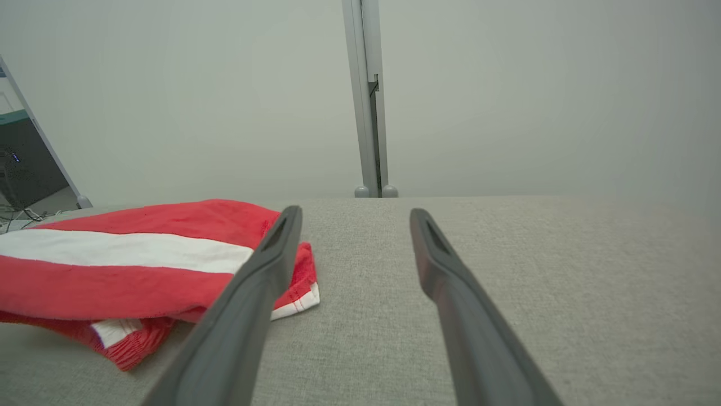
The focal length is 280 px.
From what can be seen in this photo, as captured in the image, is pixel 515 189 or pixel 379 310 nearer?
pixel 379 310

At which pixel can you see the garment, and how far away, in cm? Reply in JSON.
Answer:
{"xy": [129, 254], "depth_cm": 19.9}

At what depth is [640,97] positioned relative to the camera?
48.8cm

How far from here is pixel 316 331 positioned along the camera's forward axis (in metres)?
0.20

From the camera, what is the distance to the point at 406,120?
1.940ft

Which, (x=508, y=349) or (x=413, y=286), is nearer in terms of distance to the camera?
(x=508, y=349)

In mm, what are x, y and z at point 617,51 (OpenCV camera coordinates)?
(457, -262, 463)

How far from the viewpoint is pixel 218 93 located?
63.3cm

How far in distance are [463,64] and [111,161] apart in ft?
3.22

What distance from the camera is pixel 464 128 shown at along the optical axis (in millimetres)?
578

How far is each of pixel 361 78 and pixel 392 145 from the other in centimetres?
15.7

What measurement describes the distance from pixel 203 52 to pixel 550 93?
0.72m

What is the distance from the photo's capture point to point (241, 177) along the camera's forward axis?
738 mm

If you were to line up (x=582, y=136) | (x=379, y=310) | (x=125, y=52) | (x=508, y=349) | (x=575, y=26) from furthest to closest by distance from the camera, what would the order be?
1. (x=125, y=52)
2. (x=582, y=136)
3. (x=575, y=26)
4. (x=379, y=310)
5. (x=508, y=349)

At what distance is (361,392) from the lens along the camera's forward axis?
16.5cm

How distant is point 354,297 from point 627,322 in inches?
7.82

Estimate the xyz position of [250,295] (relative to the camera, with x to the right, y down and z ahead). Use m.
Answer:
(-0.028, 0.024, 0.070)

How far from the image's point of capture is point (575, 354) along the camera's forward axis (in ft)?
0.56
